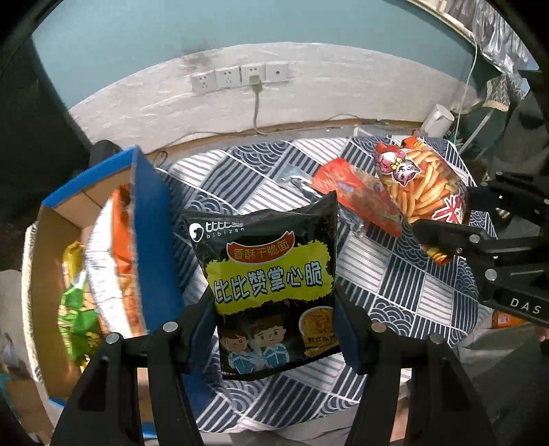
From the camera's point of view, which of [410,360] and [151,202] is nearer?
[410,360]

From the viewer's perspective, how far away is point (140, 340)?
2.59 inches

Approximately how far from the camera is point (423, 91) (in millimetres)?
672

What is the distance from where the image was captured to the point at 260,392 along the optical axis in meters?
0.18

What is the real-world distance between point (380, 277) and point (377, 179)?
14.6cm

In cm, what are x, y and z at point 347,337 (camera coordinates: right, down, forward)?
(3.2, 4.6, 7.9)

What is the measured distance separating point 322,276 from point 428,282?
10.98 inches

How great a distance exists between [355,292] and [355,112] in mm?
888

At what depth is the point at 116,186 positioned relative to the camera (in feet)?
0.77

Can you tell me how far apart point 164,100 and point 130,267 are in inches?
27.31

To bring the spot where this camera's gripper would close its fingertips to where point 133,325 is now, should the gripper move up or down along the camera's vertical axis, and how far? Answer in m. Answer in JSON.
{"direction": "down", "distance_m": 0.037}

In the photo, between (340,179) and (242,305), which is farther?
(340,179)

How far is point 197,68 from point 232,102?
0.20 m

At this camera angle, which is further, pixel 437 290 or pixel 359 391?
pixel 437 290

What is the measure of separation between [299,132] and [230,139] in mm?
299

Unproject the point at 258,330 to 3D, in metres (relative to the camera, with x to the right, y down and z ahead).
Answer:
(-0.008, 0.052, 0.102)

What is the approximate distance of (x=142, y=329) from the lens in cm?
12.4

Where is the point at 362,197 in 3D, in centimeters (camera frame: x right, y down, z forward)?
(11.9, -4.5, 26.1)

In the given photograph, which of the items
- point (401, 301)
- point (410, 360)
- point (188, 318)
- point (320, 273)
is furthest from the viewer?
point (401, 301)

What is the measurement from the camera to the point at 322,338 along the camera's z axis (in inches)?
4.15

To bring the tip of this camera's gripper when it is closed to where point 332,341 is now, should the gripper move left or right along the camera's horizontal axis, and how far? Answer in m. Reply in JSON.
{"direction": "right", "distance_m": 0.034}

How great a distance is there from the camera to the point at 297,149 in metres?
0.32

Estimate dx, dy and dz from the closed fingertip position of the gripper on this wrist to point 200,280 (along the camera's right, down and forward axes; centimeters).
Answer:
(-8.8, 2.5, 11.1)

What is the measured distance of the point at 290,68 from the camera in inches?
22.68

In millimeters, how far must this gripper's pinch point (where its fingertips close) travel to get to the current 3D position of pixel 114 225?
153

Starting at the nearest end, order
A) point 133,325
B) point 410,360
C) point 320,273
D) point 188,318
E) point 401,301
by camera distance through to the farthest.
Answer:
1. point 410,360
2. point 188,318
3. point 320,273
4. point 133,325
5. point 401,301

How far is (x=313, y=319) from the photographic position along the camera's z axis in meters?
0.10
